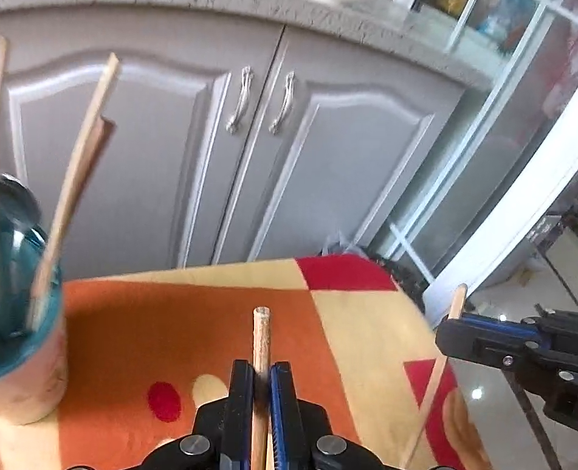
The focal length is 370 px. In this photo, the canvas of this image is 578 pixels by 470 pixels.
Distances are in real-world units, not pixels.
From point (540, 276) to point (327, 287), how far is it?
6.542 feet

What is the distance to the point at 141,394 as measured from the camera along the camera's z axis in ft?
0.865

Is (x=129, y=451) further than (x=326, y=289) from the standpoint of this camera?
No

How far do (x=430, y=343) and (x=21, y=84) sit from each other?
0.591 meters

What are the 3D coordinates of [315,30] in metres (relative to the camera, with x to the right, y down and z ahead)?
(0.043, -0.294, 0.480)

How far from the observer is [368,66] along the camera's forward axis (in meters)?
0.563

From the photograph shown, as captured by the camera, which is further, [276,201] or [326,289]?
[276,201]

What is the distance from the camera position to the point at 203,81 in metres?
0.475

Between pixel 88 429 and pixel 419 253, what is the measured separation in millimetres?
877

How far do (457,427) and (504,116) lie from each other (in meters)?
0.665

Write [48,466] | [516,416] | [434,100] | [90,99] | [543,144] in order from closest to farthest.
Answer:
[48,466], [90,99], [543,144], [434,100], [516,416]

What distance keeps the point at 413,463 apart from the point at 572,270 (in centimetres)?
251.5

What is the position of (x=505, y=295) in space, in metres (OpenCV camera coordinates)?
(1.032, 0.252, 1.550)

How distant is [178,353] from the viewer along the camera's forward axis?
0.302m

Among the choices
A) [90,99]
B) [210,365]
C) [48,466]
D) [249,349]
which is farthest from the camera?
[90,99]

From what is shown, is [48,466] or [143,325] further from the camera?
[143,325]

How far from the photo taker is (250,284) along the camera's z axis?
38.4cm

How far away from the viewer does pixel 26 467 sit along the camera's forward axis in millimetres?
183

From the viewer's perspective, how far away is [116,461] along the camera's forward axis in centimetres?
21.7

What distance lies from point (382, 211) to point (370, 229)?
0.062 metres

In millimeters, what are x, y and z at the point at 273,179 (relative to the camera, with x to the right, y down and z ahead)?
(-28, -100, 674)

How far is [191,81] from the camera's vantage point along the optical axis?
0.466 meters

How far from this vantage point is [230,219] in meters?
0.705
